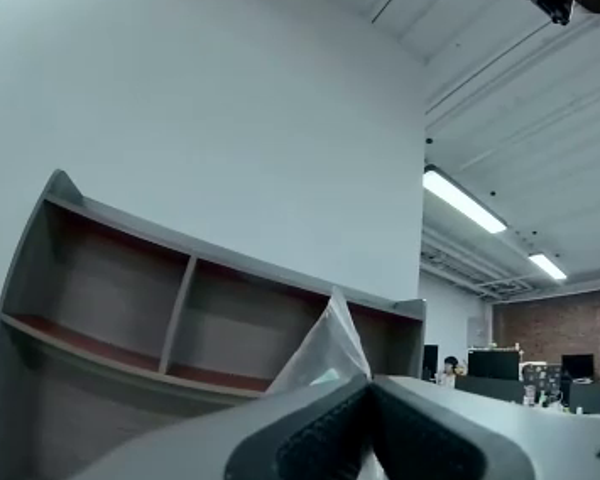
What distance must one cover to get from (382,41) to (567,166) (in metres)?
2.027

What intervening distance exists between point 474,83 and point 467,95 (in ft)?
0.365

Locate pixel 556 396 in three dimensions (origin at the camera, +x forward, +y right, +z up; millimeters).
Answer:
(1284, 2173, -1430)

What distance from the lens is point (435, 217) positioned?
289.0cm

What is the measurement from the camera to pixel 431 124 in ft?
5.794

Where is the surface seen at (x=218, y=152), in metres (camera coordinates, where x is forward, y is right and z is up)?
(0.665, -0.217, 0.225)

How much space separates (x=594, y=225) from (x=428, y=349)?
280.0cm

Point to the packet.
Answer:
(330, 345)

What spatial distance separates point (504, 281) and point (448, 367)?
2116 millimetres

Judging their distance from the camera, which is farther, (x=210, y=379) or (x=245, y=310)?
(x=245, y=310)

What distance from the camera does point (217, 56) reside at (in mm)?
747

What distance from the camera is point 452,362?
9.597 ft

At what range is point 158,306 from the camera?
51.4 centimetres

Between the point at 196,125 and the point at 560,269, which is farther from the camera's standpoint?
the point at 560,269

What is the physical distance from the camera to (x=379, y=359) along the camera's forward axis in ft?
2.134

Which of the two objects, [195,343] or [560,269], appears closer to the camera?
[195,343]

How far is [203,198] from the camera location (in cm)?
62.0

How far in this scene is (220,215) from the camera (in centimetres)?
62.4
